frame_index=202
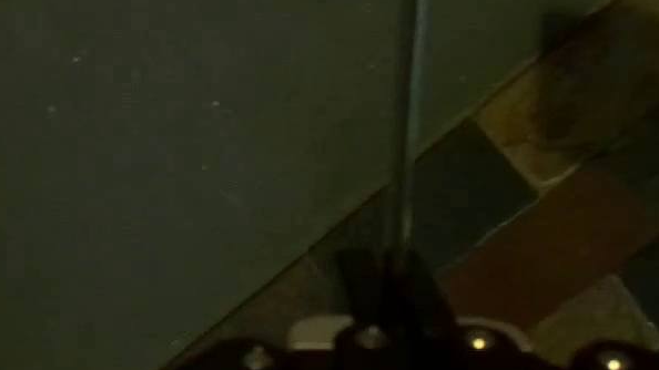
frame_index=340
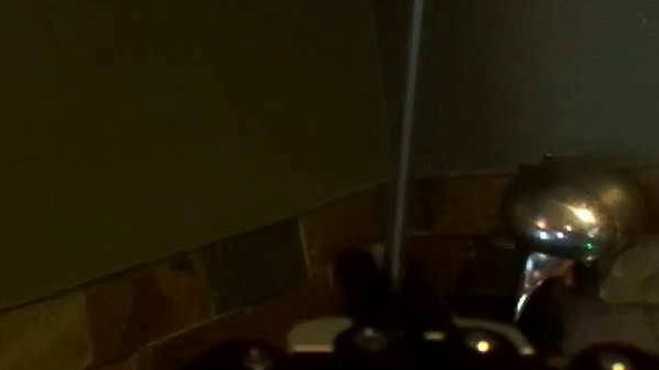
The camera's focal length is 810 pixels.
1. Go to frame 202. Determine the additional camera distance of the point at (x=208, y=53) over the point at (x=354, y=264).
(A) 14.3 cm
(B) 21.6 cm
B
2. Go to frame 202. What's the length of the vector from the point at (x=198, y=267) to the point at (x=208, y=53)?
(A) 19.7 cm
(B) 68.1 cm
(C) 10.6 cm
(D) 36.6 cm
C
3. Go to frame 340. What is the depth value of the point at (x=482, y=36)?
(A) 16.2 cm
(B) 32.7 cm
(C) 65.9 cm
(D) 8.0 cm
C
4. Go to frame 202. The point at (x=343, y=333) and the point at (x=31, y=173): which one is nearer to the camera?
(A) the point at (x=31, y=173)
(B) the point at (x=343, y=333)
B
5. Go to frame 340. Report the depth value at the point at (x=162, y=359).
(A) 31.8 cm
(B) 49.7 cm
B
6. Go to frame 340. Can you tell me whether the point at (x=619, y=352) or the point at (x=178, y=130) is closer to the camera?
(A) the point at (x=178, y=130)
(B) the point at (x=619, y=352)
B
